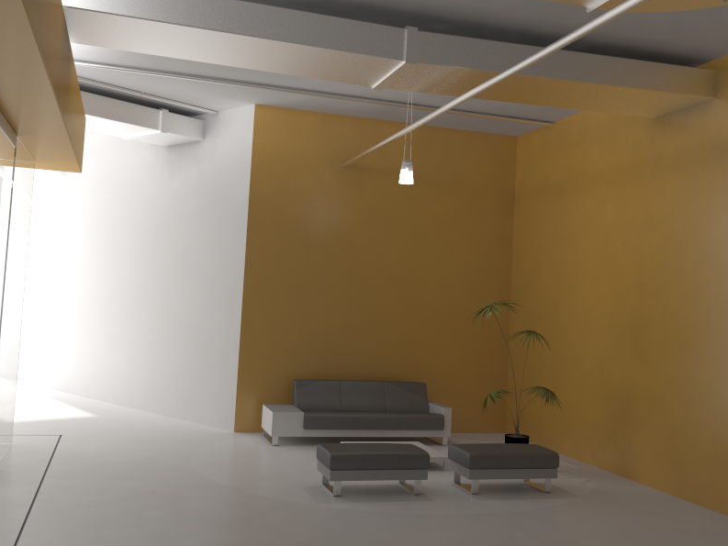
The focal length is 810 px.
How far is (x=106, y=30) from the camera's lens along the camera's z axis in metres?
6.95

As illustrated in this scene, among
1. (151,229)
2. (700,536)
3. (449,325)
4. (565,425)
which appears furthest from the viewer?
(151,229)

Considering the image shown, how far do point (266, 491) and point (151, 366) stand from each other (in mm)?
5314

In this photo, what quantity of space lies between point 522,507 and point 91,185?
981 centimetres

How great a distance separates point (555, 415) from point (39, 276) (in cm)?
990

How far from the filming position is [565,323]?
10.7m

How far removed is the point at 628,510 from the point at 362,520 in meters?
2.66

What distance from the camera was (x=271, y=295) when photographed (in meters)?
11.3

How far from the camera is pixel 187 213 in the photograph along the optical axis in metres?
12.2

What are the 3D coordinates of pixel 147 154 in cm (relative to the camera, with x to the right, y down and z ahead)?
(-348, -190, 1308)

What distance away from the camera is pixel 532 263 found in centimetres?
1171

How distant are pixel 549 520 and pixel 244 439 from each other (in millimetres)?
4627

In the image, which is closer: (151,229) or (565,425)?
(565,425)

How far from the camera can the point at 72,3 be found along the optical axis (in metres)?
6.44

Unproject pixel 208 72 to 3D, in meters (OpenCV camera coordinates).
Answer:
(-1.87, -2.42, 9.74)

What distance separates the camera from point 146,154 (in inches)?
516

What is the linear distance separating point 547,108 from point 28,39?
7298mm

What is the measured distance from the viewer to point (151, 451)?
31.2ft

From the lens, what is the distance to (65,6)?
643 cm

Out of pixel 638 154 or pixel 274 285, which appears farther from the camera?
pixel 274 285

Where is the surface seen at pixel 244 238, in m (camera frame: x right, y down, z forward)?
(-1.64, -0.48, 11.21)

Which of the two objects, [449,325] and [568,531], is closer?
[568,531]

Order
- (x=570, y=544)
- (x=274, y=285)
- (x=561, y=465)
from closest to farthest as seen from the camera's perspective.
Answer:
(x=570, y=544) → (x=561, y=465) → (x=274, y=285)
